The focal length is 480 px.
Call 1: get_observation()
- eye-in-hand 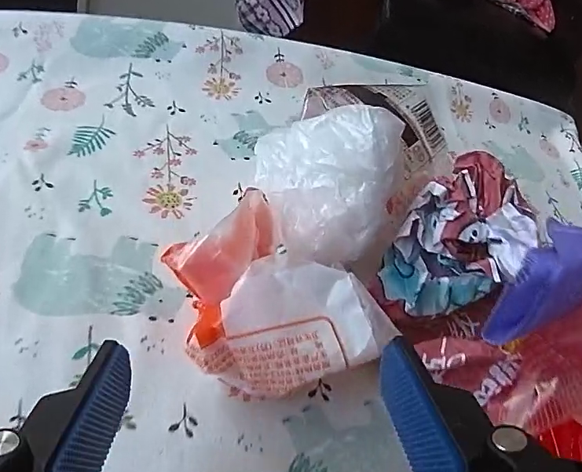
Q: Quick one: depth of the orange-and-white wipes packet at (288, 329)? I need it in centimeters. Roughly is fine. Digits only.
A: 14
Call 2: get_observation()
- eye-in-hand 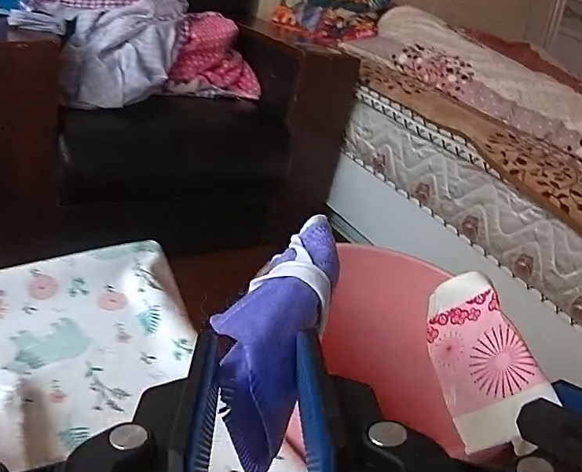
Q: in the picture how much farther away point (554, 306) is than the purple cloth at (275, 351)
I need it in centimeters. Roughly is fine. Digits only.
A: 73
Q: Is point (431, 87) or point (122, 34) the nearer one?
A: point (122, 34)
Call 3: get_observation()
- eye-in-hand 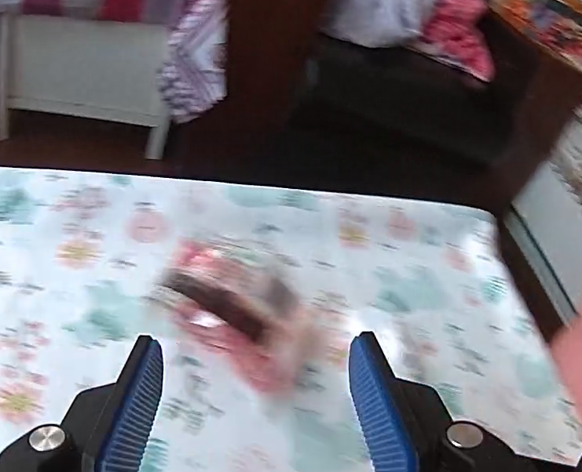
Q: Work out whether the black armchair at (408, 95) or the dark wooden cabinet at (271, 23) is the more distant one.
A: black armchair
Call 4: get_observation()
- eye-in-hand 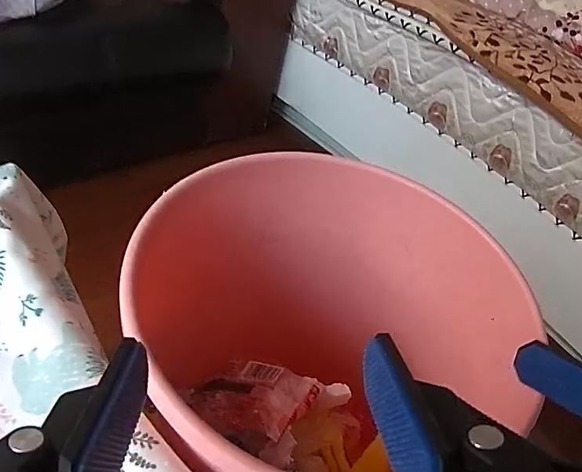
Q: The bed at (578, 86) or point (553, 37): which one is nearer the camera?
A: bed at (578, 86)
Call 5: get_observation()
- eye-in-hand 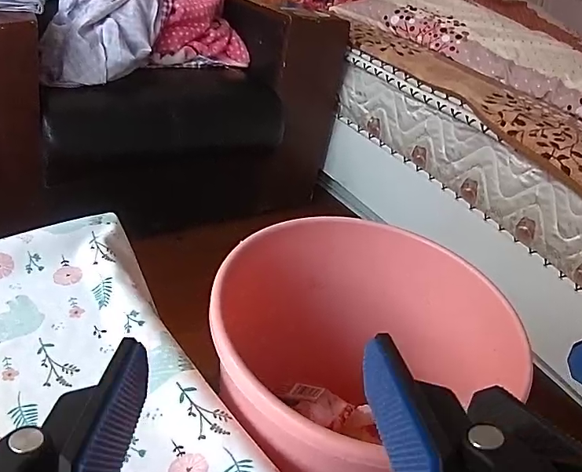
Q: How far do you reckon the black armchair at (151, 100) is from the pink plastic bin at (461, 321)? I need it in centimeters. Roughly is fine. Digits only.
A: 81
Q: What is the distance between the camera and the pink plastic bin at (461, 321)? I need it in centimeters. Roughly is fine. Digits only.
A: 38
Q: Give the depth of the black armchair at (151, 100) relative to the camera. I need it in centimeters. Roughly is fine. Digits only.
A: 96
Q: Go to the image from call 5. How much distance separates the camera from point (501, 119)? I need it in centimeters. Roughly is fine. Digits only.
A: 87
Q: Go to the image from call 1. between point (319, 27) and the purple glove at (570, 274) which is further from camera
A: point (319, 27)
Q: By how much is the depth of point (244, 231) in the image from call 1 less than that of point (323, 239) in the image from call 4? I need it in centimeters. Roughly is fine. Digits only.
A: 18
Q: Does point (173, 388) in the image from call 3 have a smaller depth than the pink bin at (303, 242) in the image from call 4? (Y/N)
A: Y
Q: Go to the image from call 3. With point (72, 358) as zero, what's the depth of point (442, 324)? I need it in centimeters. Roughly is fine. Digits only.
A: 10
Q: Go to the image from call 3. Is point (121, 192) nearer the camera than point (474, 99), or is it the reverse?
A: point (121, 192)
